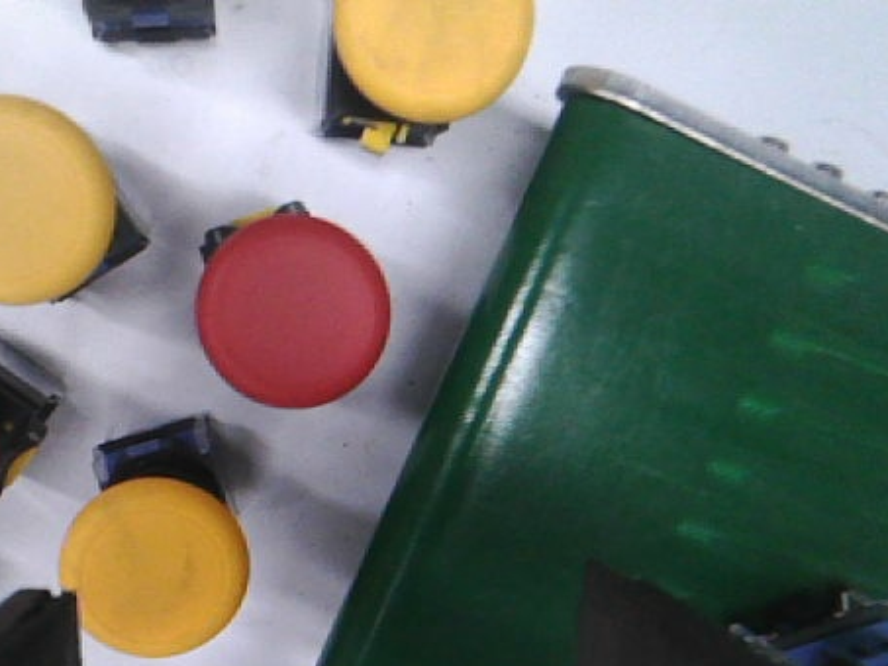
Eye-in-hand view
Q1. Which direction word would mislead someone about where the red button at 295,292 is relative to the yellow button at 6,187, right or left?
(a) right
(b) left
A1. b

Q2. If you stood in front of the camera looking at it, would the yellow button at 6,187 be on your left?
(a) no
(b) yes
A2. a

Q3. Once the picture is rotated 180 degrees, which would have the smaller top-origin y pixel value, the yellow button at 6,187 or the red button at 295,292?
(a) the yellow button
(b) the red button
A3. b

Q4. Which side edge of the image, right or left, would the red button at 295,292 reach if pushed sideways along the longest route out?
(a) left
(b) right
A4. b

